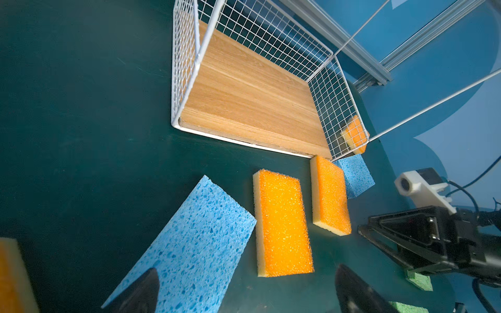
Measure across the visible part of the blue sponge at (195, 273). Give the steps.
Actual span ≈ 7.5 cm
Opposite edges: (153, 241), (224, 296)
Span in pixels = √((224 − 153)² + (296 − 241)²) = 90 px
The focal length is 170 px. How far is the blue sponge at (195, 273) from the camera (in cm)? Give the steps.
Depth = focal length × actual span / span in pixels = 170 × 7.5 / 90 = 14.2 cm
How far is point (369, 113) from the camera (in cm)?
67.8
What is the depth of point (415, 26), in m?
0.534
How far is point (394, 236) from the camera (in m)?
0.244
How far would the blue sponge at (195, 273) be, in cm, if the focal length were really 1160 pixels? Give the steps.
Depth = focal length × actual span / span in pixels = 1160 × 7.5 / 90 = 96.7 cm
